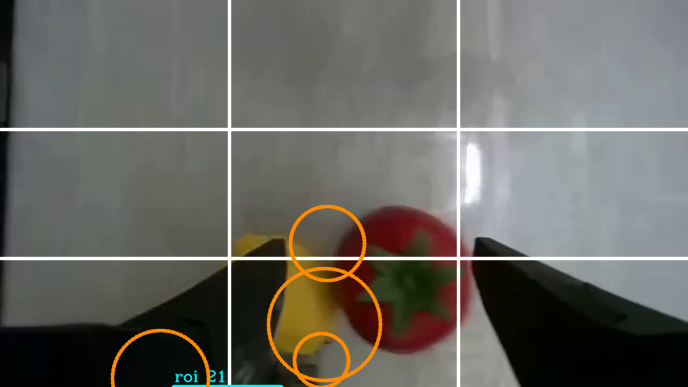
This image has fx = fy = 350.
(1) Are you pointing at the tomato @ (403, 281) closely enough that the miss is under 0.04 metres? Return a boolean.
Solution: true
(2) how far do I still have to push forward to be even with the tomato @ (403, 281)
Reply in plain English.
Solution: Around 0.024 metres forward.
